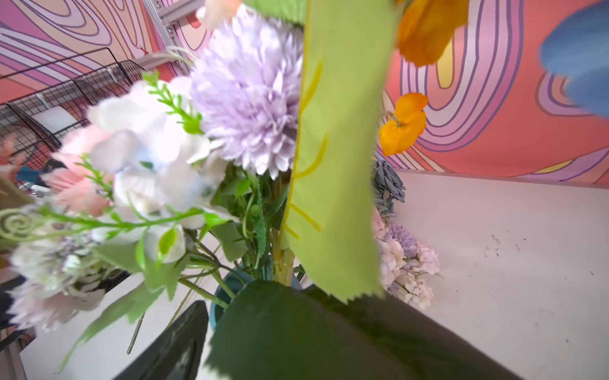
<question>Tell me the distance from the viewpoint to point (516, 210). Reply in plain English.</question>
<answer>Maybe 38.9 cm.</answer>
<question>Tell me the distance from the viewpoint to point (418, 188). Reply in plain English.</question>
<answer>Maybe 49.0 cm.</answer>
<question>Tell me the distance from the viewpoint to point (158, 282). Reply in plain English.</question>
<answer>Maybe 9.7 cm.</answer>
<question>Tell me the distance from the viewpoint to point (521, 75). Reply in plain English.</question>
<answer>Maybe 37.3 cm.</answer>
<question>Tell me the distance from the viewpoint to point (511, 148). Reply in plain English.</question>
<answer>Maybe 43.7 cm.</answer>
<question>Tell me the distance from the viewpoint to point (79, 22). Reply in plain English.</question>
<answer>Maybe 51.7 cm.</answer>
<question>What's the range from the camera to point (519, 14)? Reply in plain English.</question>
<answer>It's roughly 33.7 cm from the lens.</answer>
<question>Judging from the image, how far is point (519, 14) from point (511, 148)? Reply in plain English.</question>
<answer>About 22.5 cm, straight-line.</answer>
